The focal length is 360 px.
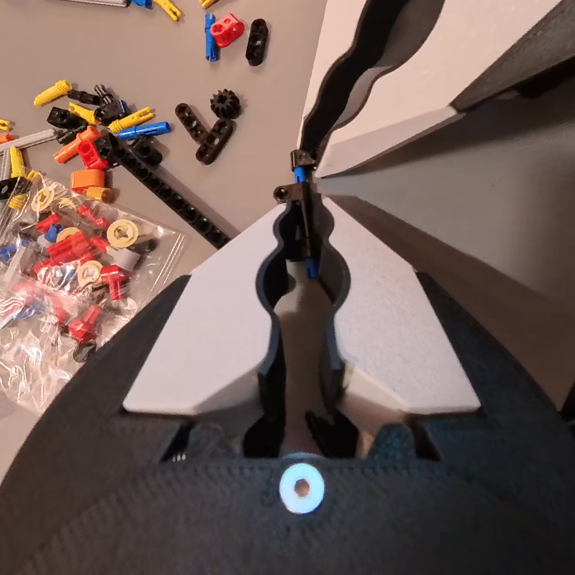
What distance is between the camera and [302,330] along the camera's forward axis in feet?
0.482

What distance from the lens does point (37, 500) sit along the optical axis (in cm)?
5.8

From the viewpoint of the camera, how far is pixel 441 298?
0.086 m

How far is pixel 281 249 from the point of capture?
0.103m

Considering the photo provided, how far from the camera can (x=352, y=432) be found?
14.0 centimetres

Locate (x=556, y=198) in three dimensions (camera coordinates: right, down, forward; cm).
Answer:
(10.6, -3.5, 13.1)

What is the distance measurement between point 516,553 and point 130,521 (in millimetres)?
48

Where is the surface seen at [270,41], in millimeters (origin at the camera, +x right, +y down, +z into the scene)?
(-8, -121, 160)

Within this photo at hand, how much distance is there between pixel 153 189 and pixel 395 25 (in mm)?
120

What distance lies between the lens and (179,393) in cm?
7.0

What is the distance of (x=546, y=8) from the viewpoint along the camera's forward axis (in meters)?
0.070

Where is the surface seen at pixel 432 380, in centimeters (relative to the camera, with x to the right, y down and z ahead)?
(2.8, 1.7, 6.9)

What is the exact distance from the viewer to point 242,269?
9.7cm

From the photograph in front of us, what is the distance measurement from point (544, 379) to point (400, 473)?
0.350 ft

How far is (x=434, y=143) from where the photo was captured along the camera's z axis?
0.142 metres
